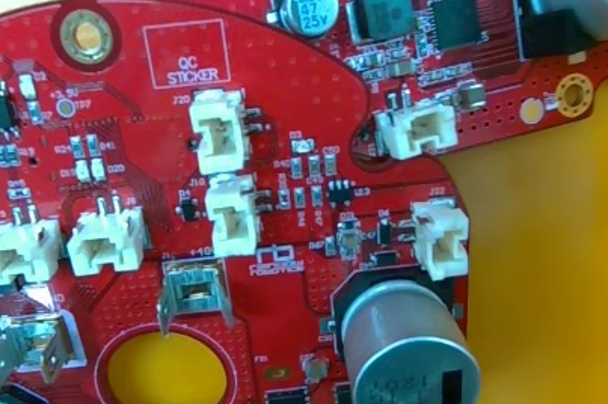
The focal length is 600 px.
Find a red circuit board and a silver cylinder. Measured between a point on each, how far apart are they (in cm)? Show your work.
Red circuit board: pixel (281, 305), depth ≈ 9.0 cm
Silver cylinder: pixel (403, 359), depth ≈ 7.7 cm
Gap in the image plane ≈ 1.7 cm
Depth gap = 9.0 - 7.7 = 1.3 cm
Total distance = √(gap in the image plane² + depth gap²) = √(1.7² + 1.3²) = 2.1 cm
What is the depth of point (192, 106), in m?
0.076
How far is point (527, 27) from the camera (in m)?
0.080
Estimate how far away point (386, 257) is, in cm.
8.8
